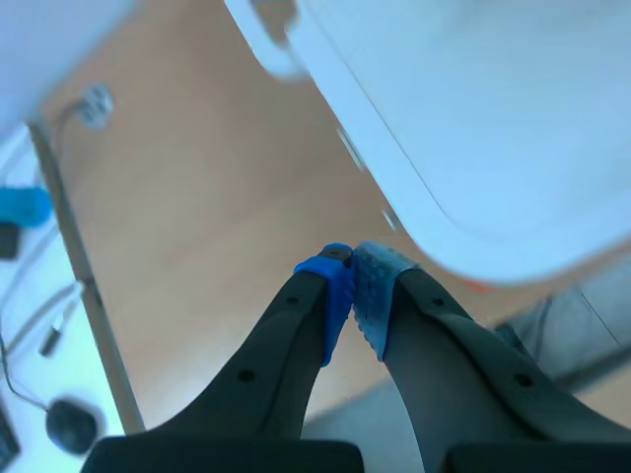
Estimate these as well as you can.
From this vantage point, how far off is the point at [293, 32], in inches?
around 10.2 in

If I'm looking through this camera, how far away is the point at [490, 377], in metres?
around 0.067 m

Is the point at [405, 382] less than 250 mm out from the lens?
yes

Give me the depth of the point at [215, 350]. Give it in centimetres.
around 51.9 cm

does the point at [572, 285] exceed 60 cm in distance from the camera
no

